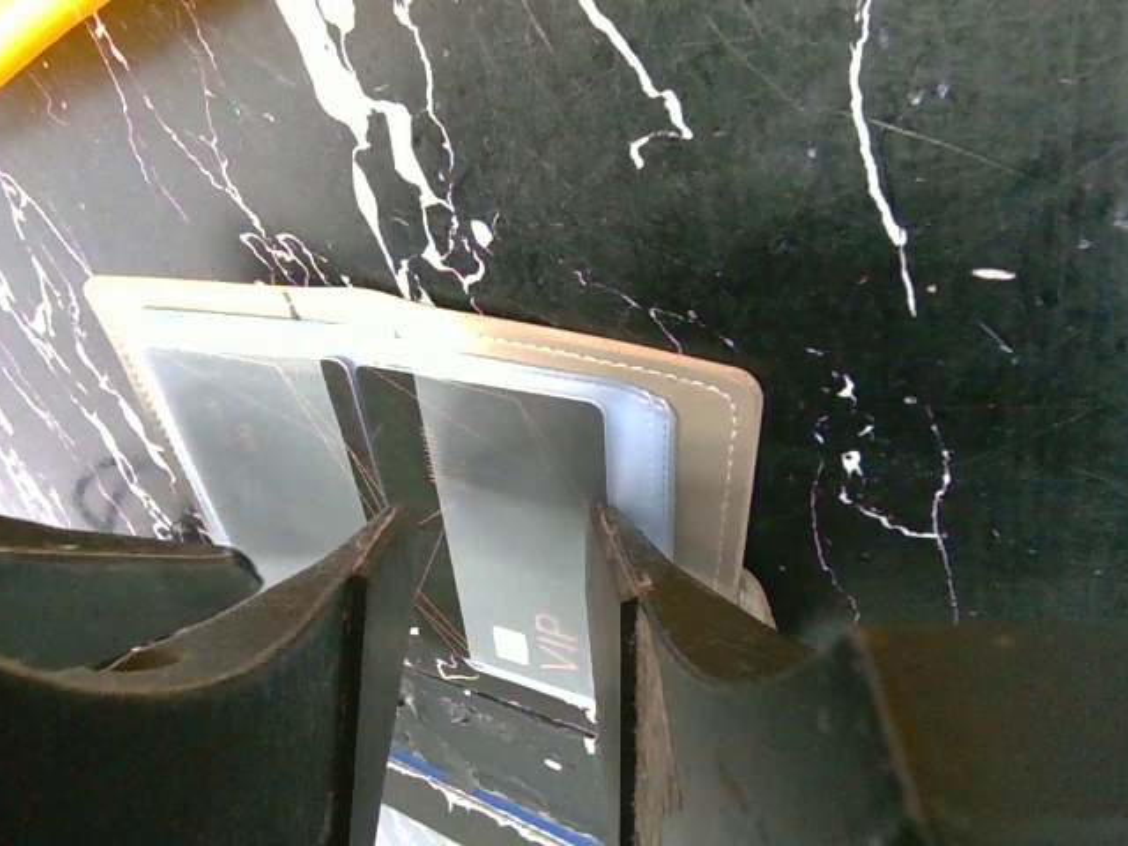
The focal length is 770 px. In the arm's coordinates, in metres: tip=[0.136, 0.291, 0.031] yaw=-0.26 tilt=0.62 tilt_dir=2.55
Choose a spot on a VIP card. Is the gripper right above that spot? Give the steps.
VIP card: at (520, 476)
Spot straight below the gripper: (534, 482)
Offset right in the picture: about -0.003 m
Offset up in the picture: about 0.000 m
Picture right, in the arm's axes = (cos(yaw), sin(yaw)) = (cos(-0.26), sin(-0.26)) = (0.966, -0.257)
Picture up, in the arm's axes = (-sin(yaw), cos(yaw)) = (0.257, 0.966)
Move = offset right * picture right + offset up * picture up = -0.003 * (0.966, -0.257) + 0.000 * (0.257, 0.966) = (-0.003, 0.001) m
Goal = tip + move = (0.136, 0.291) + (-0.003, 0.001) = (0.133, 0.292) m
Distance to move = sqrt((-0.003)^2 + 0.001^2) = 0.003 m
Lined up (within 0.02 m)? 0.003 < 0.02, so yes
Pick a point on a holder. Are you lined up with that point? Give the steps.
Holder: at (697, 434)
Spot straight below the gripper: (534, 482)
Offset right in the picture: about 0.032 m
Offset up in the picture: about 0.025 m
Picture right, in the arm's axes = (cos(yaw), sin(yaw)) = (cos(-0.26), sin(-0.26)) = (0.966, -0.257)
Picture up, in the arm's axes = (-sin(yaw), cos(yaw)) = (0.257, 0.966)
Move = offset right * picture right + offset up * picture up = 0.032 * (0.966, -0.257) + 0.025 * (0.257, 0.966) = (0.037, 0.016) m
Goal = tip + move = (0.136, 0.291) + (0.037, 0.016) = (0.173, 0.307) m
Distance to move = sqrt(0.037^2 + 0.016^2) = 0.040 m
Lined up (within 0.02 m)? 0.040 >= 0.02, so no
